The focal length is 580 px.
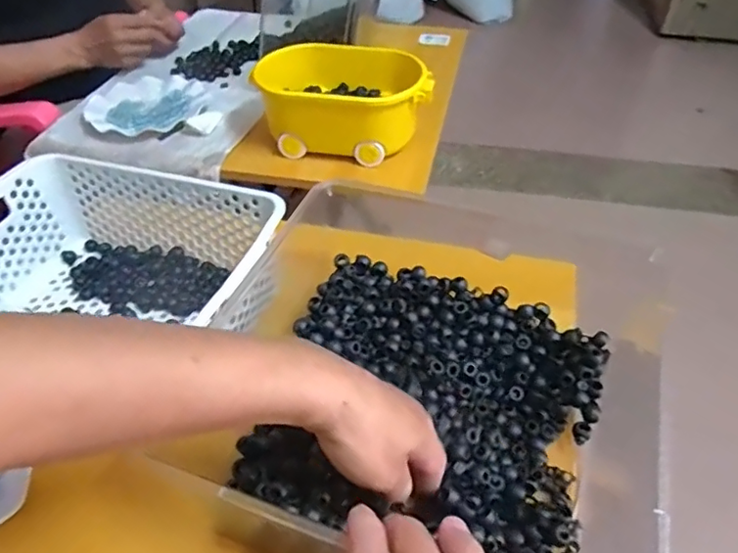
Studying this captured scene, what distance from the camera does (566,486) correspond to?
450 millimetres

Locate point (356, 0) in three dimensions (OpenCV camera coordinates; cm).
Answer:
(-1.9, -43.1, 89.4)

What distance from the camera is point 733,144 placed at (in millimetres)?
2196

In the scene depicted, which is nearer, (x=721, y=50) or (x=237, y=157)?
(x=237, y=157)

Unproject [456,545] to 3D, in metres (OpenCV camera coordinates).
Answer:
(0.042, 0.130, 0.279)

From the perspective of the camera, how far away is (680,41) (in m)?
2.415

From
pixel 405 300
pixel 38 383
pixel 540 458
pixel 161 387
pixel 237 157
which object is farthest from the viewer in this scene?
pixel 237 157

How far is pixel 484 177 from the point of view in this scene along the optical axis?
1714 mm

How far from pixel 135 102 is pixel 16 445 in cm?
80.6

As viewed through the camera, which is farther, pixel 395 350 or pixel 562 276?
pixel 562 276

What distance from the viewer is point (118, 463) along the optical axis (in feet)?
1.549

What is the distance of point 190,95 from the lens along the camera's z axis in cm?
93.5

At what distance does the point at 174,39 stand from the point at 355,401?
3.176 feet

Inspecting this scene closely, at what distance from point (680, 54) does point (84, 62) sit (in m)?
2.344

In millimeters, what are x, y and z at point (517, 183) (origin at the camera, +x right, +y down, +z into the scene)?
(431, -270, 1668)

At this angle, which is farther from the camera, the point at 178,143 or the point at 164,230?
the point at 178,143

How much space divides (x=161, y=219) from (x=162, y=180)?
58mm

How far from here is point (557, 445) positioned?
48.2cm

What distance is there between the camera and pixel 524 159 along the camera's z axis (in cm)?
168.3

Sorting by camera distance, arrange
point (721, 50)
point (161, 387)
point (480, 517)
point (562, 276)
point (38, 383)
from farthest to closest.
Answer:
point (721, 50) → point (562, 276) → point (480, 517) → point (161, 387) → point (38, 383)

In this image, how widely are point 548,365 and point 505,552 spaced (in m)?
0.169

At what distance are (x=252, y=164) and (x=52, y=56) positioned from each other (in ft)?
1.504

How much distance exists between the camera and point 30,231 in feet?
2.069
